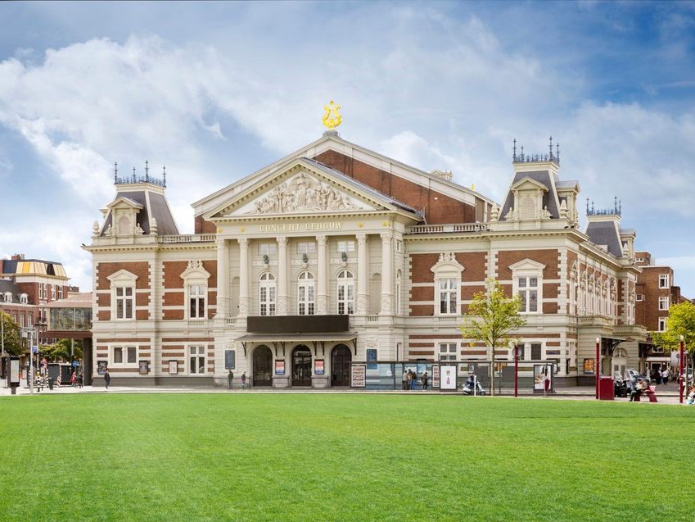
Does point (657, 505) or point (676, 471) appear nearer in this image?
point (657, 505)

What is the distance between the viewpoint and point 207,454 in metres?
26.3

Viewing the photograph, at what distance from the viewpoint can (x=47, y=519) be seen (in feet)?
59.8

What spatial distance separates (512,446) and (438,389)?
140ft

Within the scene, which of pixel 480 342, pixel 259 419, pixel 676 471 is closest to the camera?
pixel 676 471

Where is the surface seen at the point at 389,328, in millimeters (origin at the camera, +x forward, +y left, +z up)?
(76041, -2890, -4648)

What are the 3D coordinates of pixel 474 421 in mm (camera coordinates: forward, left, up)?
(36742, -4240, -5362)

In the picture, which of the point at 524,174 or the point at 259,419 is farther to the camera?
the point at 524,174

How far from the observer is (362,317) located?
3017 inches

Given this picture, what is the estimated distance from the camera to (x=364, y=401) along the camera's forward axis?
52.9 m

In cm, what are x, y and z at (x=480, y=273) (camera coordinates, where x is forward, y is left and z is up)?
(7775, -943, -87)

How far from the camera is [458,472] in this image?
23.0 m

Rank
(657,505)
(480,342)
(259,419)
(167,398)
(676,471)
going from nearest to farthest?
(657,505)
(676,471)
(259,419)
(167,398)
(480,342)

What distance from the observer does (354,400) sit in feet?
177

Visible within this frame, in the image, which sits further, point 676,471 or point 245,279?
point 245,279

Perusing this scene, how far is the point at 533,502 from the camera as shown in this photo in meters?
19.4

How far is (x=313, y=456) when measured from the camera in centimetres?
2560

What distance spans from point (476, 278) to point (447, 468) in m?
54.8

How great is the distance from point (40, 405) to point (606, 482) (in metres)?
35.7

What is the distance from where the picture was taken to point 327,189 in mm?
77551

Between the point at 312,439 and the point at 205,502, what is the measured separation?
34.0 ft

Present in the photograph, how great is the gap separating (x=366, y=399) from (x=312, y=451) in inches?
1130

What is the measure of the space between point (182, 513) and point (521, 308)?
5966cm
